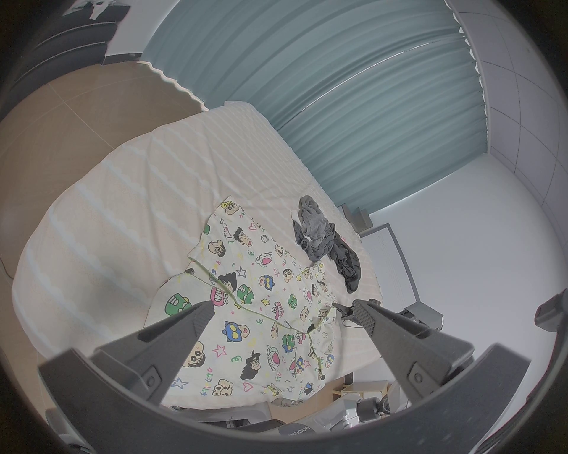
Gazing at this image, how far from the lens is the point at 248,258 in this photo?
38.7 centimetres

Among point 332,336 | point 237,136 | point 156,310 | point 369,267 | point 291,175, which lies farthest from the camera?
point 369,267

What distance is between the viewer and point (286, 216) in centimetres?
64.3

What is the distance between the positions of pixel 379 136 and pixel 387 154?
0.807ft

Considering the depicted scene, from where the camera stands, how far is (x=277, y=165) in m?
0.81

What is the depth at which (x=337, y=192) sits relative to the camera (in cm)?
185.5

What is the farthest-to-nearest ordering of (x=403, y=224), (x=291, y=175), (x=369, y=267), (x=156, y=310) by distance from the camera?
(x=403, y=224), (x=369, y=267), (x=291, y=175), (x=156, y=310)

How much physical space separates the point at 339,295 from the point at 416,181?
6.350 feet

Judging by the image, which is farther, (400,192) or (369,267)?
(400,192)

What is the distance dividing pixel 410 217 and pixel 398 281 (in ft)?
2.80

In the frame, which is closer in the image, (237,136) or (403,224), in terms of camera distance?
(237,136)

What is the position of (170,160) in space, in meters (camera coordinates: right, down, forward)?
(-0.281, -0.166, 0.309)

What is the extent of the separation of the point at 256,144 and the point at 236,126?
138mm

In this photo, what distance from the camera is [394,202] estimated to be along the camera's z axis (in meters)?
1.86

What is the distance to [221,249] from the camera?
0.33 metres

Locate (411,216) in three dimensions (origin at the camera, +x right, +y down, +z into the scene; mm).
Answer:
(1622, -128, 1593)

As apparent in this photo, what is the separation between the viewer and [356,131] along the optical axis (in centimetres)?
126.8

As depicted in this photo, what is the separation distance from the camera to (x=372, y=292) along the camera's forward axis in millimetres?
1162

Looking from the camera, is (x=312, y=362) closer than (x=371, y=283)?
Yes

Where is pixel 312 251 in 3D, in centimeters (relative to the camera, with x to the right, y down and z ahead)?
(12.4, 10.7, 64.8)

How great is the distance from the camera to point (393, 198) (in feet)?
5.97

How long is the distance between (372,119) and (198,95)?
1684 millimetres

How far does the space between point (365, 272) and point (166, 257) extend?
148.2 centimetres
